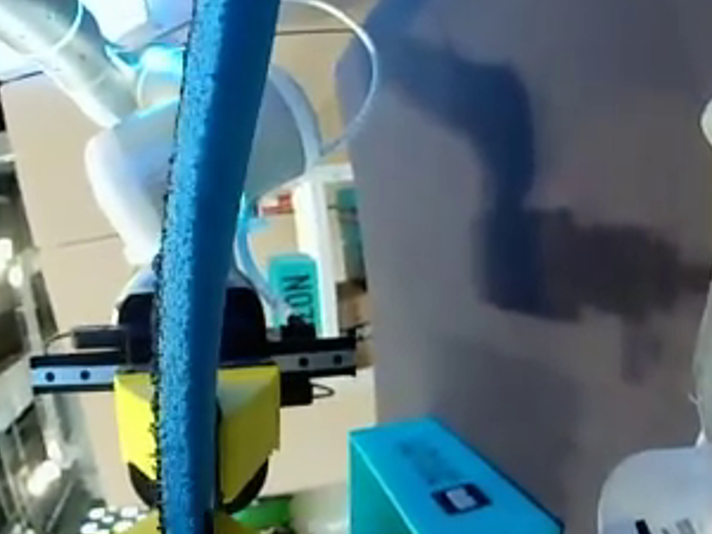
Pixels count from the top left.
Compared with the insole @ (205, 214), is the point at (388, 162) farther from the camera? yes
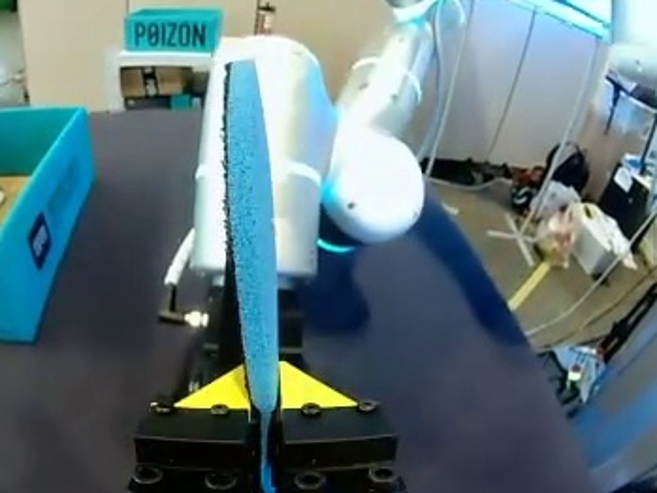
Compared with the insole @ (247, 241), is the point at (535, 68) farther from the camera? yes
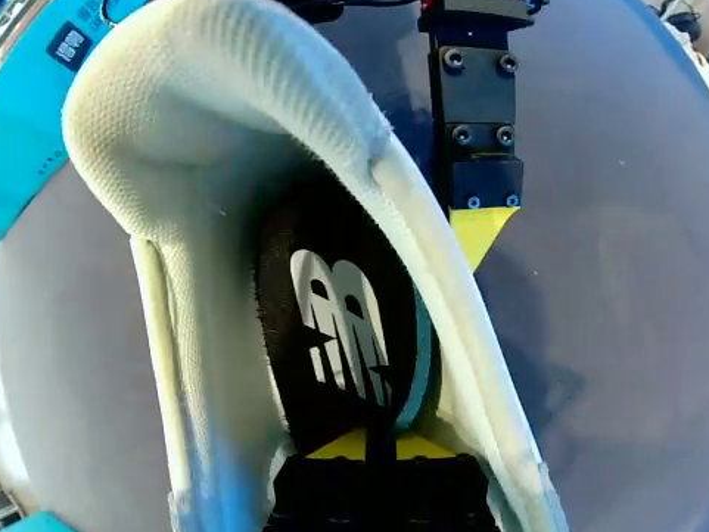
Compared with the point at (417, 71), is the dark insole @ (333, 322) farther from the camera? no
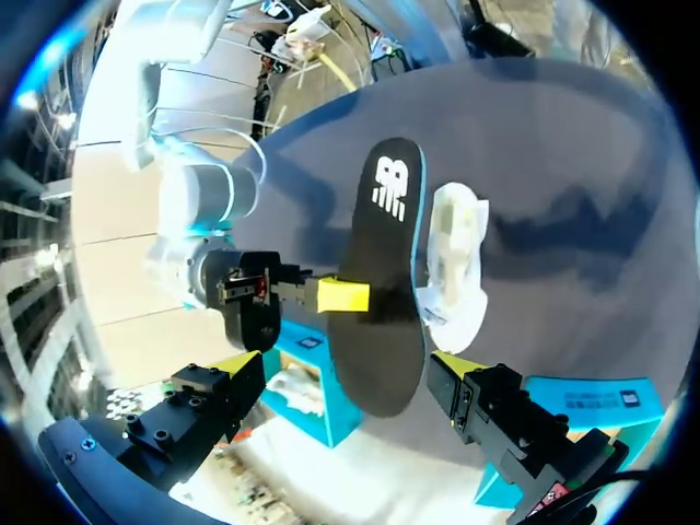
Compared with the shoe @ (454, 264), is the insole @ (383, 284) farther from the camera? no
